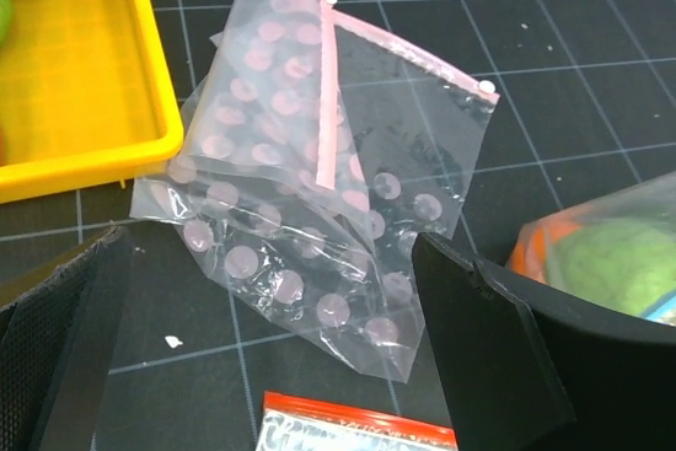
What's the camera's distance to the pink strip at pixel (327, 123)?
Answer: 41.9 centimetres
How far ahead of the fingertips, along the gripper's axis, is the red-orange strip at pixel (359, 417)?
Answer: 0.9 centimetres
Should the hand be moved left or right to match up with the red-orange strip at pixel (359, 417)?
Answer: right
Must the end effector translate rightward to align with the pink strip at pixel (327, 123)?
Answer: yes
